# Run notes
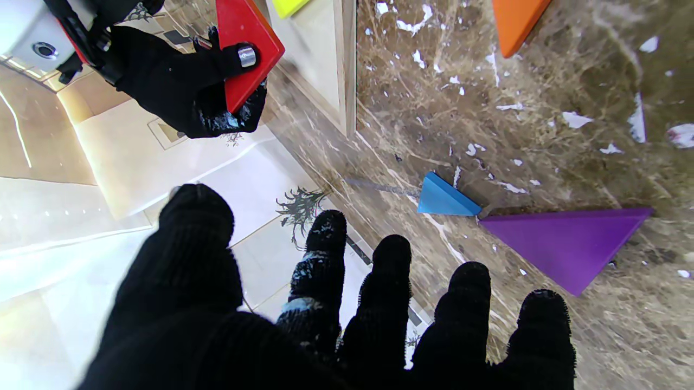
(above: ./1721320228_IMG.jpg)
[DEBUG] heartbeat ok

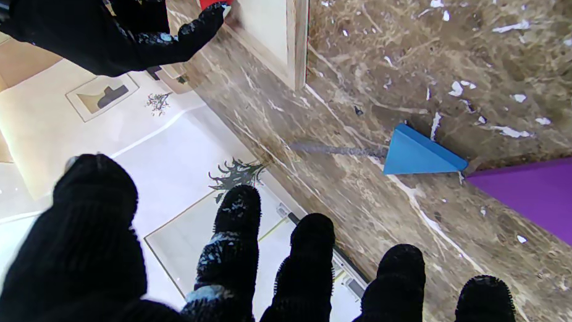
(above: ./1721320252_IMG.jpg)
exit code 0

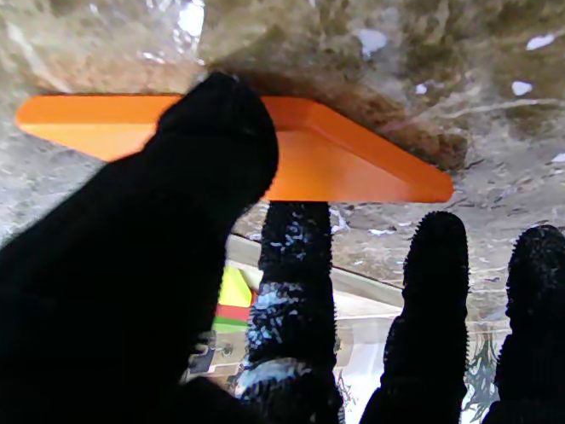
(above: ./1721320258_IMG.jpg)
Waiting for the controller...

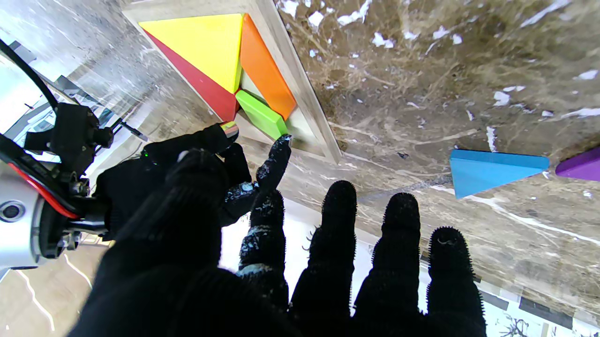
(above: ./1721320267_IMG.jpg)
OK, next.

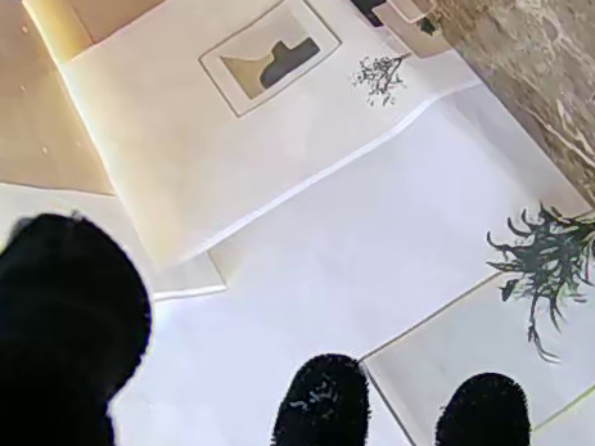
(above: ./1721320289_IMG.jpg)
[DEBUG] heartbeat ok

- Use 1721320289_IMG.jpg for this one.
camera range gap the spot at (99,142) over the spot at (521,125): 0.140 m
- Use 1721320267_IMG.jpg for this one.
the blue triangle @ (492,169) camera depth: 0.150 m
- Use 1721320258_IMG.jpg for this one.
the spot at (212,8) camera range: 0.085 m
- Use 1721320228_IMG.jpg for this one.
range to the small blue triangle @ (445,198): 0.213 m
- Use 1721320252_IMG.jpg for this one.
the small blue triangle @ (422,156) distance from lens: 0.211 m
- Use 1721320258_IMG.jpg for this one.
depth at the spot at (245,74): 0.101 m
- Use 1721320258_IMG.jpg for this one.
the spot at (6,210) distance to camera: 0.213 m
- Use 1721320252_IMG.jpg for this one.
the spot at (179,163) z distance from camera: 0.544 m
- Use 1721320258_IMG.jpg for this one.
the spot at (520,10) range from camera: 0.072 m
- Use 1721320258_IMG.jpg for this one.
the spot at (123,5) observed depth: 0.089 m
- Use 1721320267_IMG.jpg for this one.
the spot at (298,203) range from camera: 0.538 m
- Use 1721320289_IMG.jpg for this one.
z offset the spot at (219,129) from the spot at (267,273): 0.091 m
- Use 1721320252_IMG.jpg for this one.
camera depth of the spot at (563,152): 0.151 m
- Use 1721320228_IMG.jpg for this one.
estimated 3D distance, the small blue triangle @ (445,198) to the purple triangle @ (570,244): 0.082 m
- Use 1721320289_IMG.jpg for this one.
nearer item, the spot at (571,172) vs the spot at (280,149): the spot at (571,172)
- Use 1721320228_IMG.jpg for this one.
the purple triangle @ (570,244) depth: 0.147 m
